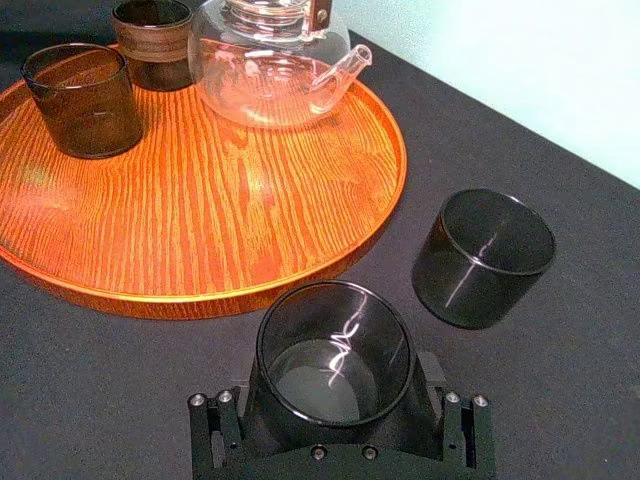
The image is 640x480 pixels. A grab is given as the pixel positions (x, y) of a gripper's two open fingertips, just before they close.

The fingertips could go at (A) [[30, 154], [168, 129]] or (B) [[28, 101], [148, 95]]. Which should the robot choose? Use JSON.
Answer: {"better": "B", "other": "slips"}

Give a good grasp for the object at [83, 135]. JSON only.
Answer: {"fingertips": [[22, 113], [149, 92]]}

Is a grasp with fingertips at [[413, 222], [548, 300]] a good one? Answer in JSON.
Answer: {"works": true}

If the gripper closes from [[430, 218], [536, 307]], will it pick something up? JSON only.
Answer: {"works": true}

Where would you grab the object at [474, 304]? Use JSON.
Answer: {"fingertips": [[415, 223], [545, 300]]}

